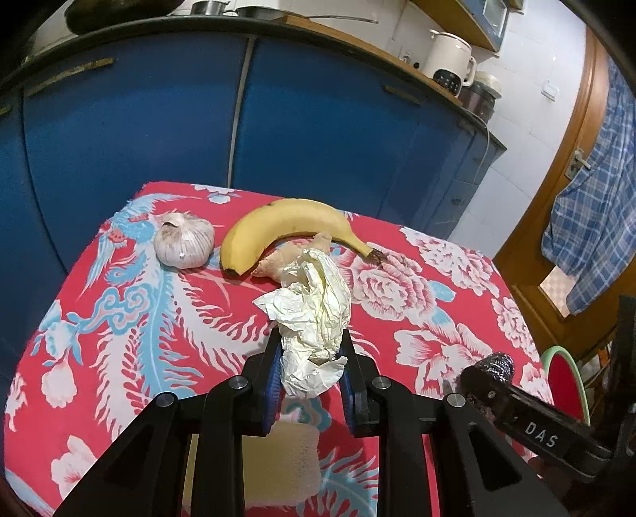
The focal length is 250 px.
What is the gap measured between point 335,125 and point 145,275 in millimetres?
439

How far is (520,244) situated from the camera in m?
0.903

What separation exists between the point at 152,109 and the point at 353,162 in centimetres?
43.8

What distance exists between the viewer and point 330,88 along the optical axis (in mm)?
362

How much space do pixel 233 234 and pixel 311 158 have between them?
352 mm

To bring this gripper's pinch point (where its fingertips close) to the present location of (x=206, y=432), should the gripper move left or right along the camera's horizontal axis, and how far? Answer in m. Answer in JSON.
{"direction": "left", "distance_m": 0.029}

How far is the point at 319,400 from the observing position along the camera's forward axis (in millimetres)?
143

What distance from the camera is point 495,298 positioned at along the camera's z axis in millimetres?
275

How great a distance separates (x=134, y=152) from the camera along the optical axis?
27.4cm

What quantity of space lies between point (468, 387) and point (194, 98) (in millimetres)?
472

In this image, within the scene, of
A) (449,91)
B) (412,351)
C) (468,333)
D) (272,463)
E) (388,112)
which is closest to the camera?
(272,463)

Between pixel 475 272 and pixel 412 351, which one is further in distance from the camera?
pixel 475 272

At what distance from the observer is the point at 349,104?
0.406 metres

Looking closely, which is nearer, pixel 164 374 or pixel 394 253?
pixel 164 374

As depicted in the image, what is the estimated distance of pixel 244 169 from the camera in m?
0.415

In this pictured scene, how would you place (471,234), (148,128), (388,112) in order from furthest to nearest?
(471,234)
(388,112)
(148,128)

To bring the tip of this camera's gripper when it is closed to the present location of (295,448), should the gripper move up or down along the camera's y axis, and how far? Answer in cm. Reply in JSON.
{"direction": "down", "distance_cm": 6.6}

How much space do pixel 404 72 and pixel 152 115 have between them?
499mm

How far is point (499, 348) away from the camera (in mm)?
210

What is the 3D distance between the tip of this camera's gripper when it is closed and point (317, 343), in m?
0.035

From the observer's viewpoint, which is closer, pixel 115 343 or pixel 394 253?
pixel 115 343

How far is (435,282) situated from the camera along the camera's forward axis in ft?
0.857

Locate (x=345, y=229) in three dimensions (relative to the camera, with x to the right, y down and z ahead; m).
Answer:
(0.034, -0.045, 0.253)

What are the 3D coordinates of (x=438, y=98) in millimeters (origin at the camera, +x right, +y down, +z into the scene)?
(339, -470, 475)

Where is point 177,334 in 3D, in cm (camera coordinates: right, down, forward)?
(-9.4, 4.3, 14.8)

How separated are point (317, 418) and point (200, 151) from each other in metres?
0.406

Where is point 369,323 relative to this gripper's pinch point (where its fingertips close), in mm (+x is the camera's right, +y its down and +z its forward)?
(48, 8, 67)
